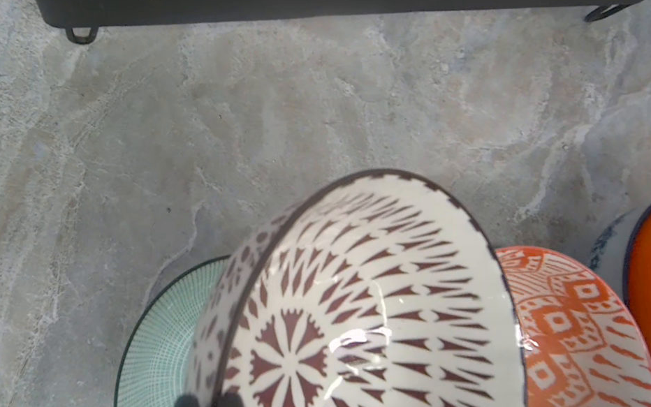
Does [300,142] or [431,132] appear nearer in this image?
[300,142]

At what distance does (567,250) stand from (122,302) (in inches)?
11.21

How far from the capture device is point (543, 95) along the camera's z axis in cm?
36.9

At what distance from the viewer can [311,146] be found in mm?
295

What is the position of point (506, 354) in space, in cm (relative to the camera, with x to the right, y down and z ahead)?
(5.3, 4.3, 17.1)

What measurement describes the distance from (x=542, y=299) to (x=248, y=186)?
0.535 feet

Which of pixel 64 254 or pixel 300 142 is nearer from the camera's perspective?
pixel 64 254

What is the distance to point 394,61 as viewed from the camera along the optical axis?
32.6 cm

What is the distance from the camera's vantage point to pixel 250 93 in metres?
0.28

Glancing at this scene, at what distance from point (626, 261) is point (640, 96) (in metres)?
0.16

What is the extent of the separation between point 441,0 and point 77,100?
22.1 cm

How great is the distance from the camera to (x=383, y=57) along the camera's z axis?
323 mm

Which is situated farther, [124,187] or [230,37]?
[230,37]

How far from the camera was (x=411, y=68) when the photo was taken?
12.99 inches

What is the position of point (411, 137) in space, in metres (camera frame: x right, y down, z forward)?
(0.051, -0.041, 0.323)

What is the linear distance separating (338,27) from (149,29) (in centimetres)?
12.4

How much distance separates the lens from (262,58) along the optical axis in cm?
28.8

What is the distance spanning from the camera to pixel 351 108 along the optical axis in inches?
12.16

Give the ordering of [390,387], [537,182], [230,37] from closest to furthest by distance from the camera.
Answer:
[390,387] → [230,37] → [537,182]

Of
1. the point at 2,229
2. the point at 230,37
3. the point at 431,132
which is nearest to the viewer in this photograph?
the point at 2,229

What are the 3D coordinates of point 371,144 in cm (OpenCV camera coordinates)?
(2.6, -3.6, 31.1)

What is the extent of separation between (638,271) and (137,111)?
0.28 metres

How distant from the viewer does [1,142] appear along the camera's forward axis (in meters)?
0.22
